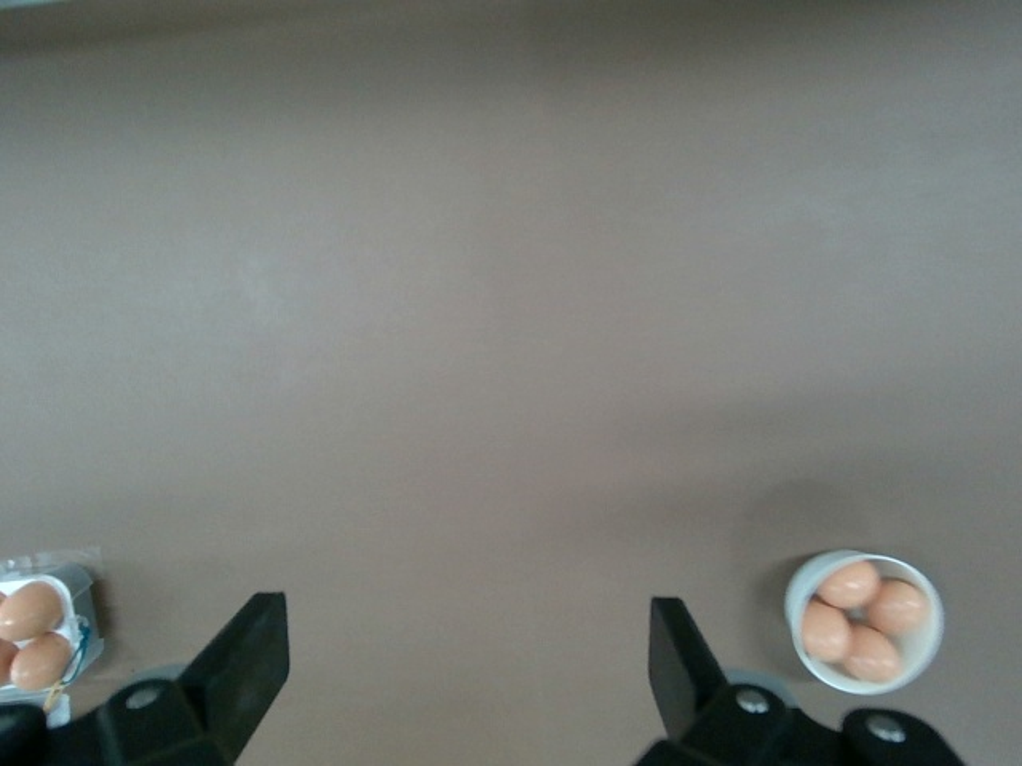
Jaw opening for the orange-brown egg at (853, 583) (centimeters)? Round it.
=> around 3 centimeters
